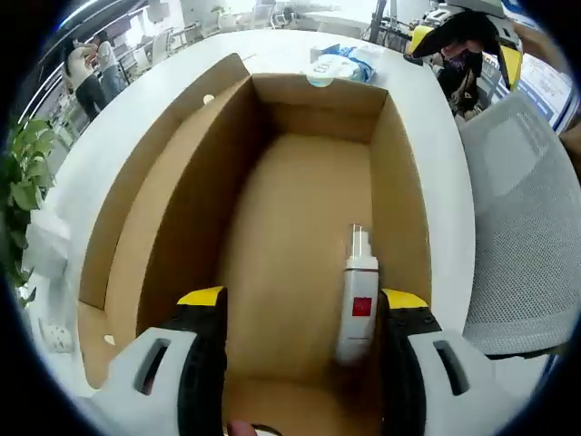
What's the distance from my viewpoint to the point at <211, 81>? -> about 17.7 centimeters
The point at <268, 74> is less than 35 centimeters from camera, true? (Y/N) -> Y
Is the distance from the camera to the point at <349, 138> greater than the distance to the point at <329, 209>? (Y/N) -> Y
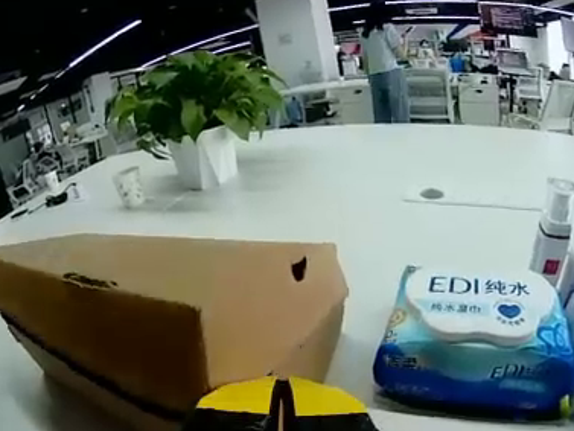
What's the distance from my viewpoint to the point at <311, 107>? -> about 437.7 centimeters
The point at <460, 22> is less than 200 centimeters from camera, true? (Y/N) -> N
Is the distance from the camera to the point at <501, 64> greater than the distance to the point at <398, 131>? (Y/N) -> Y
